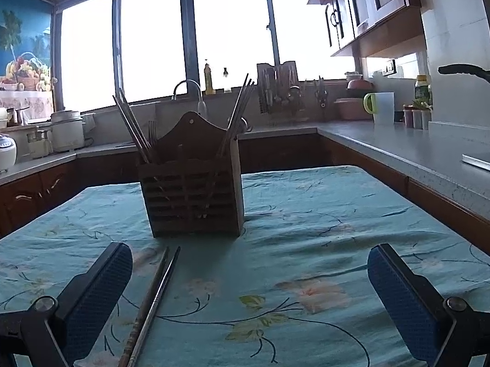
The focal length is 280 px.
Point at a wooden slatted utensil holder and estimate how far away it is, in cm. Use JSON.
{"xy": [192, 191], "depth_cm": 39.5}
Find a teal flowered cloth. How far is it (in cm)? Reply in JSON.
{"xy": [274, 338], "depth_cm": 19.2}
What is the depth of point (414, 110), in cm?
98.2
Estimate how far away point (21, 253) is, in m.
0.339
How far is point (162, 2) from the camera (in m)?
2.015
